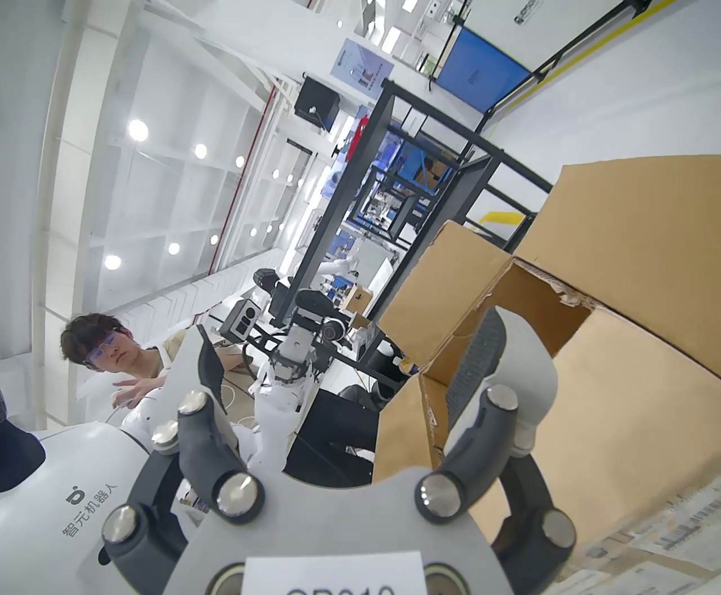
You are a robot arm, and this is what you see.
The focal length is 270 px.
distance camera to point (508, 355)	0.079 m
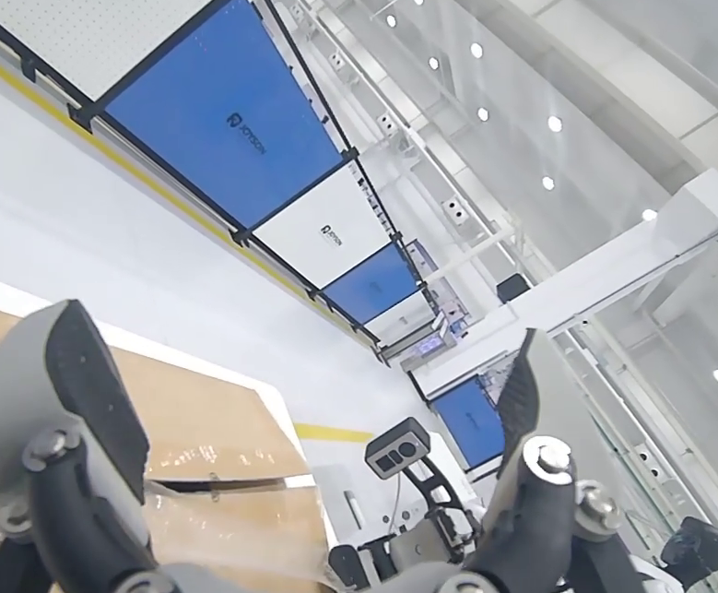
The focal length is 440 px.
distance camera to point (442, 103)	7.226 m
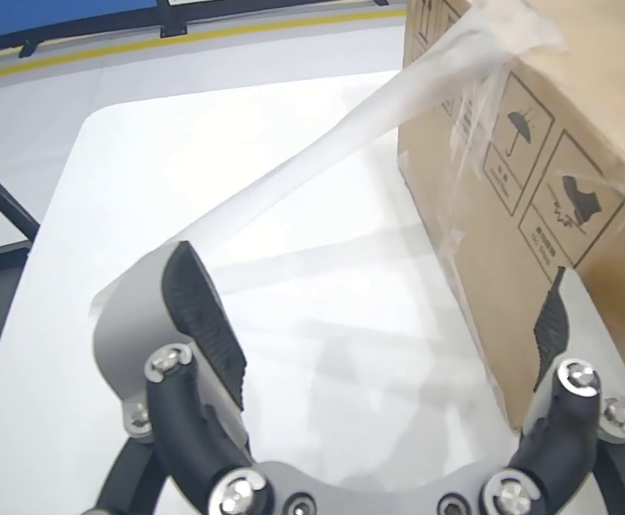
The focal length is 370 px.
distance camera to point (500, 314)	0.179 m
